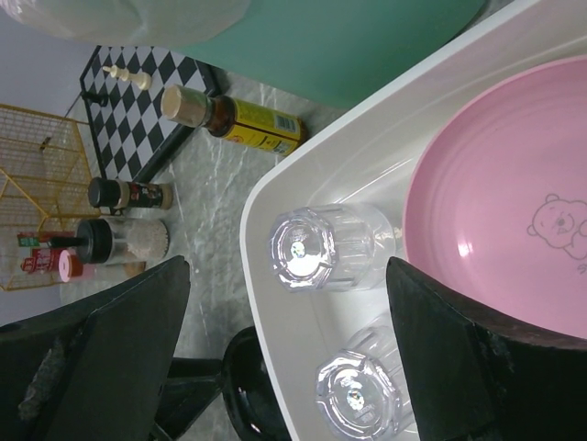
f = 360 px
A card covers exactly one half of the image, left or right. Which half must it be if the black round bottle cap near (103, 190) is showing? right
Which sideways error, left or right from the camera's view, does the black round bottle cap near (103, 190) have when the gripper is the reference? left
